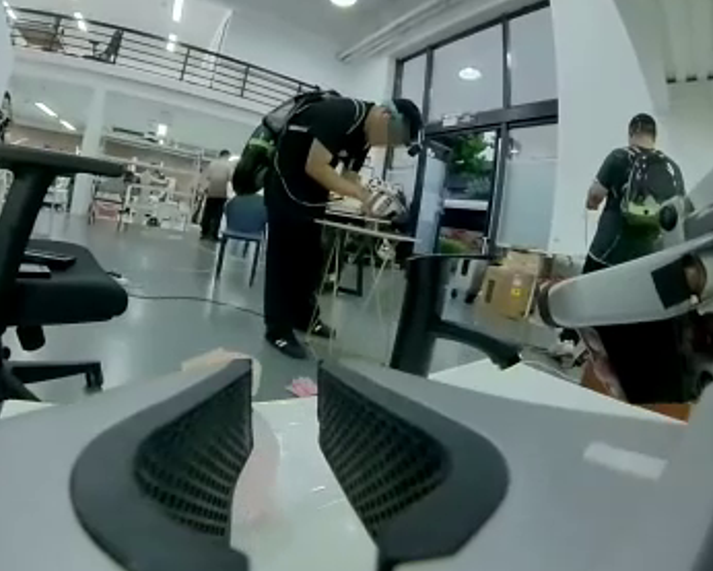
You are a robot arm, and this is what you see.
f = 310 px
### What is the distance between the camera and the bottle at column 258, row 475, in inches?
8.3 inches

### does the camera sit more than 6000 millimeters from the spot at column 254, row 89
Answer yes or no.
no

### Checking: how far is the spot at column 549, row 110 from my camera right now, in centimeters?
353.8 centimeters

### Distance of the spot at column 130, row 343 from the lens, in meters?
1.109 meters

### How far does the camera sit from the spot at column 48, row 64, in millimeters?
2402 millimeters

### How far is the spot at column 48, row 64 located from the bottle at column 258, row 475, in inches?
234.4 inches

